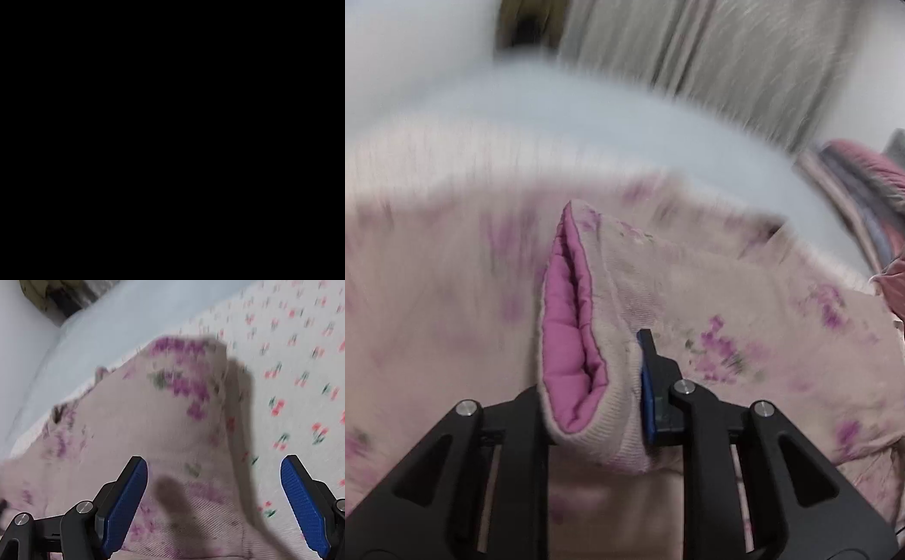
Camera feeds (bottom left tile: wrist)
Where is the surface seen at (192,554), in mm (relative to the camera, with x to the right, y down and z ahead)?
(7, 68, 105)

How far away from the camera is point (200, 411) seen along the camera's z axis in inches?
6.37

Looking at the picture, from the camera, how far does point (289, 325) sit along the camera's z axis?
0.21 meters

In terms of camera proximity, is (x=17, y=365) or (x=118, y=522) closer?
(x=118, y=522)

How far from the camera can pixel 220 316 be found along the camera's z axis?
312 mm

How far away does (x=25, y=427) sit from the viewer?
766 mm

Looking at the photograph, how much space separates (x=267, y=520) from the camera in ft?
0.46

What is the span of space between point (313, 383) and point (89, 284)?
7.765 ft

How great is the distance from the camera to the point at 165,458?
0.14 metres

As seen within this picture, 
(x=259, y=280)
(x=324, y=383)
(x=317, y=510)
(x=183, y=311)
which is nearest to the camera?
(x=317, y=510)

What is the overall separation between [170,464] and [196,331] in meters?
0.25

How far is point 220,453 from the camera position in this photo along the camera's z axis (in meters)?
0.15

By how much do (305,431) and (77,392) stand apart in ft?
1.65

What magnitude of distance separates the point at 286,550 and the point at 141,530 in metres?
0.09

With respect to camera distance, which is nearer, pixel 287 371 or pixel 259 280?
pixel 287 371

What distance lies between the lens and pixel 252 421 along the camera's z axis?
190 millimetres

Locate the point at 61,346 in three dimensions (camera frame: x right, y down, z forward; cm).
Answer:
(-61.1, -37.2, 112.2)

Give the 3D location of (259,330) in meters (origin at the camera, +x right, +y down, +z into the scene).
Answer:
(0.097, -0.103, 0.242)

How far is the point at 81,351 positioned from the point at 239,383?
0.67 meters

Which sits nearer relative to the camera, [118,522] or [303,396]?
[118,522]

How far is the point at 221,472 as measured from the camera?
0.14 meters

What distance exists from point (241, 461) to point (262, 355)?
11.3 centimetres

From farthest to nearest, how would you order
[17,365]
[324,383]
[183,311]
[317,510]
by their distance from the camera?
[17,365]
[183,311]
[324,383]
[317,510]
